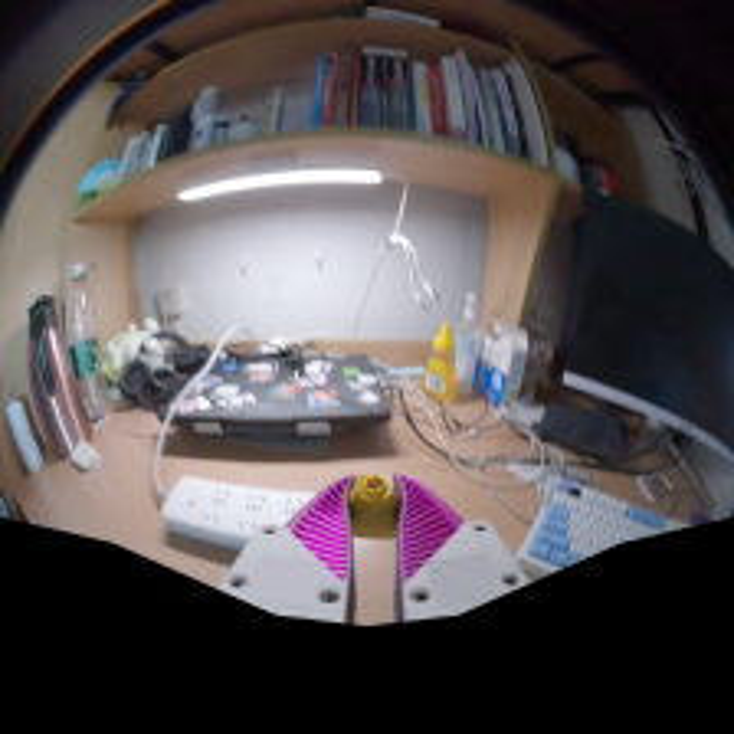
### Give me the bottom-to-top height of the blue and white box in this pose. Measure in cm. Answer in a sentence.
In this pose, the height of the blue and white box is 14.1 cm.

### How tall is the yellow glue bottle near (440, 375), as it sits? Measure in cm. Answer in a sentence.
The yellow glue bottle near (440, 375) stands 13.6 cm high.

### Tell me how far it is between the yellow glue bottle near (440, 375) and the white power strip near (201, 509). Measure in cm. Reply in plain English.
Straight-line distance, the yellow glue bottle near (440, 375) to the white power strip near (201, 509): 44.7 cm.

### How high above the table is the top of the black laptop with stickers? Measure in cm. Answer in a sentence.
Measured up from the table, the highest point of the black laptop with stickers is at 8.3 cm.

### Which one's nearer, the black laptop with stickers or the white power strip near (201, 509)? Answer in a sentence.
Between the black laptop with stickers and the white power strip near (201, 509), the one that comes first in depth is the white power strip.

